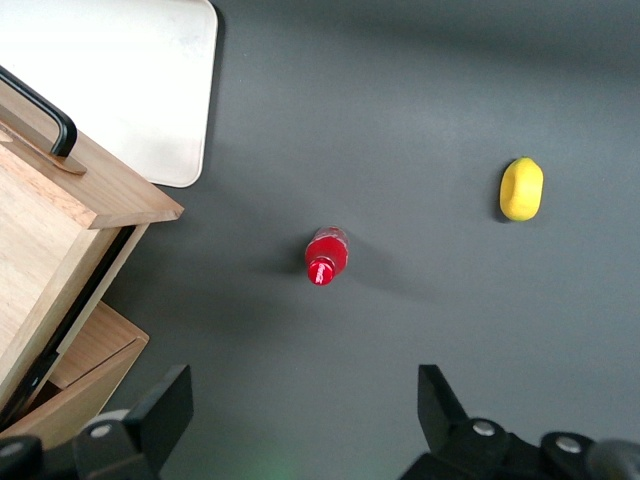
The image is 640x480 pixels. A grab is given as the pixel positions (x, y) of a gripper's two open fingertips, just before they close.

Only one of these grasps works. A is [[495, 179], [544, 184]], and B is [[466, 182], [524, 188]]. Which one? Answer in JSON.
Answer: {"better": "A", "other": "finger_hits_object"}

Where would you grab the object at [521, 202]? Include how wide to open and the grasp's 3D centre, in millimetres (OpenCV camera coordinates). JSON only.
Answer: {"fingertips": [[502, 219], [539, 163]], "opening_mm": 88, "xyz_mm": [271, -67, 529]}

